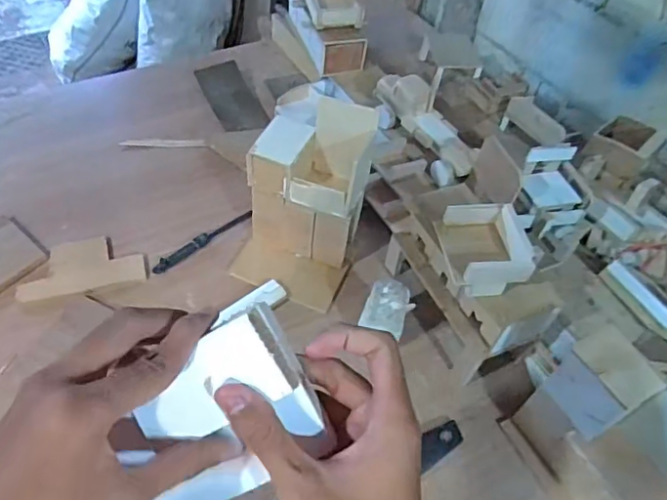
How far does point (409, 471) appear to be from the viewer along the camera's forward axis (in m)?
0.265

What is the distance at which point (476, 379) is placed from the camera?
844 millimetres

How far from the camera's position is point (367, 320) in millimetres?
810

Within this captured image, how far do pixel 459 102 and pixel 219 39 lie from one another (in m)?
1.279

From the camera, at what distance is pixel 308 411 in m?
0.290

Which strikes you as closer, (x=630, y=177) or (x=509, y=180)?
(x=509, y=180)

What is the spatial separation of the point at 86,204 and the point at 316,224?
0.435 metres

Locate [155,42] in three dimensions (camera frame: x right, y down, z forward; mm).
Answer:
(-702, -819, 2136)

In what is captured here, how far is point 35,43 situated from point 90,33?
1.393 ft

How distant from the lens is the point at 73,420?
217 mm

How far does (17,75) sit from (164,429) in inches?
101.19

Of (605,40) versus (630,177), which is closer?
(630,177)

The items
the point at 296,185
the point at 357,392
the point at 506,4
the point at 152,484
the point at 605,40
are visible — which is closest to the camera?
the point at 152,484

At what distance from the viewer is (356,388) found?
301 millimetres

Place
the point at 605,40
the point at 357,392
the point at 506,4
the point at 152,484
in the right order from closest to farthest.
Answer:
the point at 152,484
the point at 357,392
the point at 605,40
the point at 506,4

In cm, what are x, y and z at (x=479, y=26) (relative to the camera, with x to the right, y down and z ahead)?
(38.8, -59.4, 150.5)

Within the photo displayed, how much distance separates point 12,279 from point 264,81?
69.5 cm

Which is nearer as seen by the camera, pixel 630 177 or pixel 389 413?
pixel 389 413

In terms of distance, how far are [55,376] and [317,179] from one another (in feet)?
2.291

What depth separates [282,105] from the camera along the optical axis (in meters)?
1.109

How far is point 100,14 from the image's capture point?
2.179 m

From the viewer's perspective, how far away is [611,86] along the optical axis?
128.3cm

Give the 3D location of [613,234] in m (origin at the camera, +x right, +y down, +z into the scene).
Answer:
(0.480, -0.026, 0.989)
